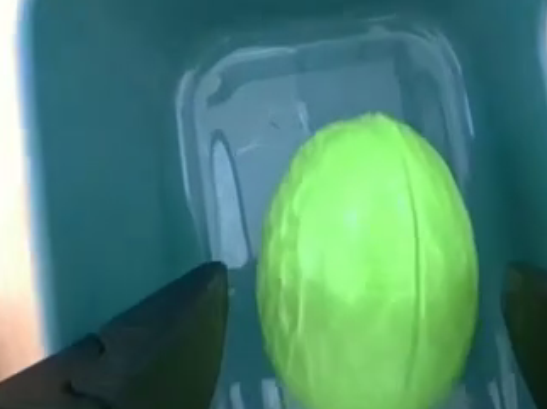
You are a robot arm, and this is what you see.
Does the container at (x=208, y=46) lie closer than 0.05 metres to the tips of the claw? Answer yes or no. no
